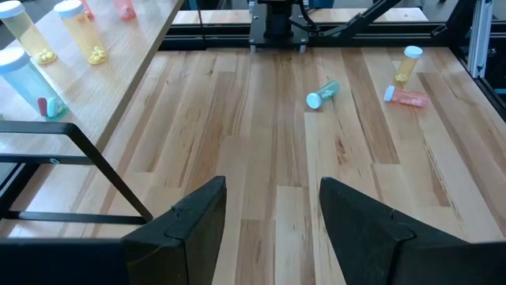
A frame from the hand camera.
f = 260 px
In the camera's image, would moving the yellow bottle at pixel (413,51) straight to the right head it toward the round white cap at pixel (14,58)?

no

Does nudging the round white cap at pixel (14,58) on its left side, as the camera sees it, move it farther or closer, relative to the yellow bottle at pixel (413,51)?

closer

